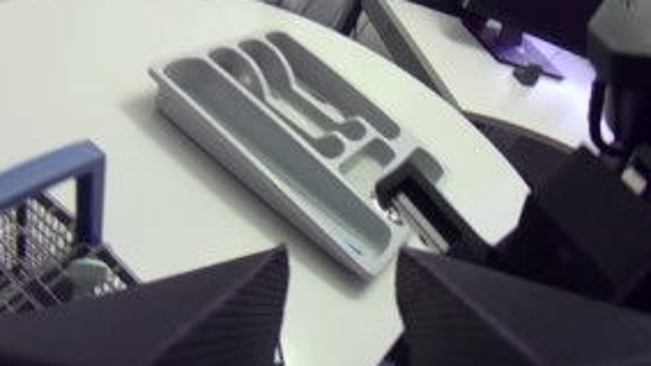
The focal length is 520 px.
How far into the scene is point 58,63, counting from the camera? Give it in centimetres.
60.3 cm.
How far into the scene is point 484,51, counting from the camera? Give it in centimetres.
137.4 cm.
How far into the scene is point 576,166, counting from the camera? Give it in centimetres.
15.0 cm.
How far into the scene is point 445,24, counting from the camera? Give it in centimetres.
139.5 cm.
